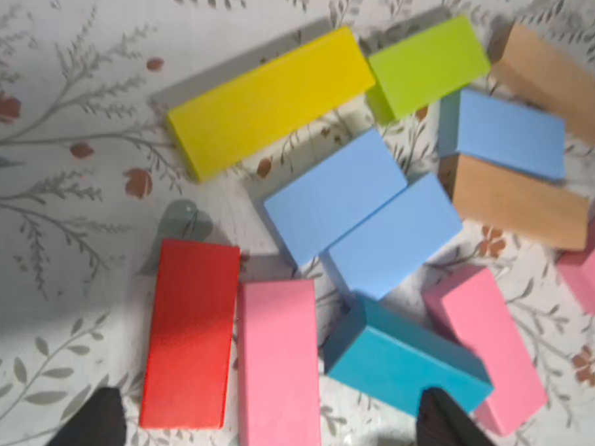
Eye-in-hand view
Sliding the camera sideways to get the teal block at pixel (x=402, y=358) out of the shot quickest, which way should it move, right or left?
left
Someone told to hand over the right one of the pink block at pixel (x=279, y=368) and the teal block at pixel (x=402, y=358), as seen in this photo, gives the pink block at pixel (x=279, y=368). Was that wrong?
yes
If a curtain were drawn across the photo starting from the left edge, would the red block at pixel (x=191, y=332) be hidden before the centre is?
yes
